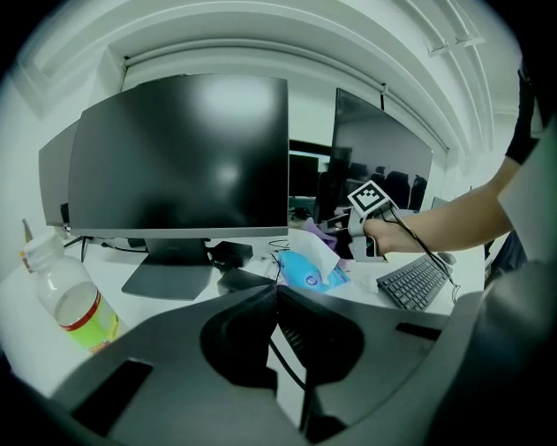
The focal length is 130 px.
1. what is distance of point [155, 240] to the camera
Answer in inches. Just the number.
10.9
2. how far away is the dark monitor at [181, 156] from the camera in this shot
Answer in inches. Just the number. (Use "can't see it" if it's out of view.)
7.0
